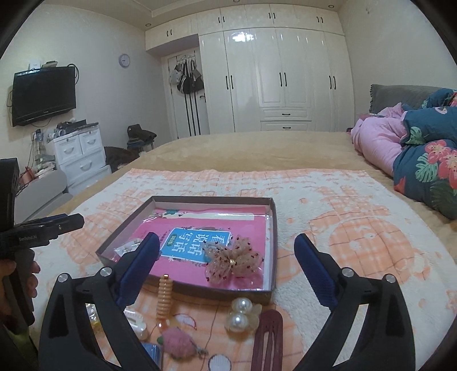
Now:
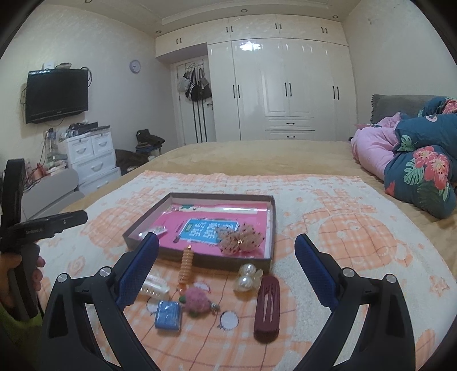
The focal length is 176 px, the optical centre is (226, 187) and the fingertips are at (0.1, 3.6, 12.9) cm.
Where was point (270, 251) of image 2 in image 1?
[270, 273]
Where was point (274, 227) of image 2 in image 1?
[275, 239]
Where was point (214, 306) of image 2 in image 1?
[201, 351]
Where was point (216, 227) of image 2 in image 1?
[203, 241]
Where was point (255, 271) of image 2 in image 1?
[251, 307]
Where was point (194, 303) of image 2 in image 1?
[174, 349]
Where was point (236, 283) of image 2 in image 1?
[227, 321]
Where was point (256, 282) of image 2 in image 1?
[253, 320]
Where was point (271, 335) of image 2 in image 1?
out of view
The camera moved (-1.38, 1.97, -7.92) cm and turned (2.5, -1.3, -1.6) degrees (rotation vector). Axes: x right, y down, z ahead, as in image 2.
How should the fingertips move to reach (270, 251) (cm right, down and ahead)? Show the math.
Match in image 1: (270, 273)
Lens distortion: too large to triangulate
Estimated depth ≈ 27.4 cm
Right of the camera ≈ 7.2 cm
Down from the camera ≈ 10.7 cm
From the fingertips = (right, down, depth) − fingertips = (7.2, 10.7, 27.4) − (0.1, 3.6, 12.9) = (7.1, 7.1, 14.5) cm
Between the fingers? no
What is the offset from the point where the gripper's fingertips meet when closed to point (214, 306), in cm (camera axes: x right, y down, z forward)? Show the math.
Match in image 1: (201, 351)
Lens distortion: too large to triangulate
Estimated depth ≈ 19.8 cm
Right of the camera ≈ -1.6 cm
Down from the camera ≈ 16.2 cm
From the fingertips = (right, down, depth) − fingertips = (-1.6, 16.2, 19.8) − (0.1, 3.6, 12.9) = (-1.7, 12.6, 6.9) cm
Between the fingers? no
